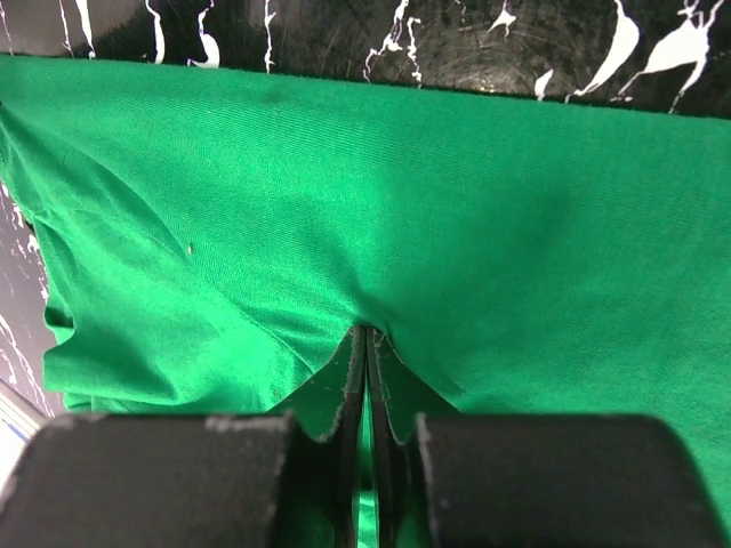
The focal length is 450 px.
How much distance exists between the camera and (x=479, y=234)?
113 mm

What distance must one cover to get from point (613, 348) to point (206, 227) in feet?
0.435

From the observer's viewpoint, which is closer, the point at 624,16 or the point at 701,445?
the point at 624,16

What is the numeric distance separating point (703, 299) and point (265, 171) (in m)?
0.117

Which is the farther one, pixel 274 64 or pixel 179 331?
pixel 179 331

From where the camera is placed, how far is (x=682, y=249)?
3.58 inches

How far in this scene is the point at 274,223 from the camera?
14.5cm

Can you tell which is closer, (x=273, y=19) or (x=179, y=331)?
(x=273, y=19)

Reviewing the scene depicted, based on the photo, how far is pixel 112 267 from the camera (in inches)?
8.33

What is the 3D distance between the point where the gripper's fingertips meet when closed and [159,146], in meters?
0.097

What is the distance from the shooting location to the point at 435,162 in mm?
111

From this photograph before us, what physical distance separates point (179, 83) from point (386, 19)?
0.074m

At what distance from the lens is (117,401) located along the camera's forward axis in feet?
0.806

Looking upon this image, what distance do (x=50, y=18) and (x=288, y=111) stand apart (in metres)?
0.132

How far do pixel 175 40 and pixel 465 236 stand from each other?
11.7cm

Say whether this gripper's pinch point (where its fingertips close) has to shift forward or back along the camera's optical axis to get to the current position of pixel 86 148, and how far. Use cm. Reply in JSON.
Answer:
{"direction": "forward", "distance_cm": 2.6}

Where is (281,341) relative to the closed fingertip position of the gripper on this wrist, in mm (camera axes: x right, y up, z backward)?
(-31, -4, -18)

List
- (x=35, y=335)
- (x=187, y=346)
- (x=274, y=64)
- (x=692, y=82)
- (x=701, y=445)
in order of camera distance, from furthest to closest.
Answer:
(x=35, y=335), (x=187, y=346), (x=274, y=64), (x=701, y=445), (x=692, y=82)

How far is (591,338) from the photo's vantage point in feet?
0.358

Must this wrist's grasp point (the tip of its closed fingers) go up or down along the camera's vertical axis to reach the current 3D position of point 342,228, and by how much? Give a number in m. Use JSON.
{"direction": "up", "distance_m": 0.034}

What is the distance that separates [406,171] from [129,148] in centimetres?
10.9

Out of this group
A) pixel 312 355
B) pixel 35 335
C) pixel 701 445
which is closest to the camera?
pixel 701 445

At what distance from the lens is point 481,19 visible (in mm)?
97

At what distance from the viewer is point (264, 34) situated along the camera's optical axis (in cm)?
12.8

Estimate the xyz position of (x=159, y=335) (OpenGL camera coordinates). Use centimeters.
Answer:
(-10.1, -2.7, -21.3)

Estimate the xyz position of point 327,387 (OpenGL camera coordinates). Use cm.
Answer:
(-0.9, -2.3, -9.3)

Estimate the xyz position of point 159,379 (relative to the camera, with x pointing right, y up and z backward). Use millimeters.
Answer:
(-104, -50, -219)
